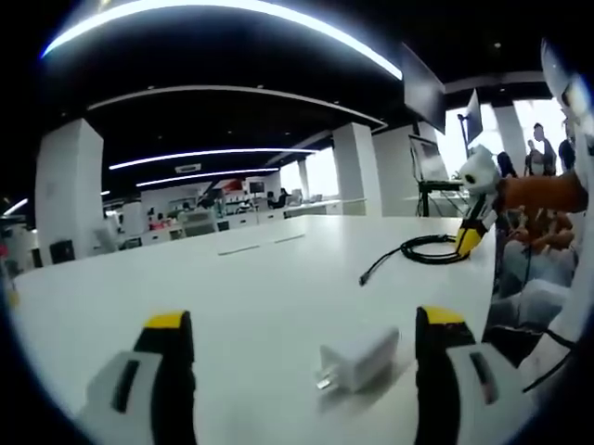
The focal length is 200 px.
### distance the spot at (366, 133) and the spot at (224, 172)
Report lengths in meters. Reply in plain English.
Roughly 4.37 m.

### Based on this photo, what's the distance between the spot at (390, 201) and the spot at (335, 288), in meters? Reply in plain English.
It's about 5.24 m.

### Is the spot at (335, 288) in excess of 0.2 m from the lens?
Yes

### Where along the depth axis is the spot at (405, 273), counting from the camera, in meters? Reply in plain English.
Depth: 0.26 m.

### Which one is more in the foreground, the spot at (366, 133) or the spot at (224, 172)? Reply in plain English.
The spot at (366, 133), by the look of it.

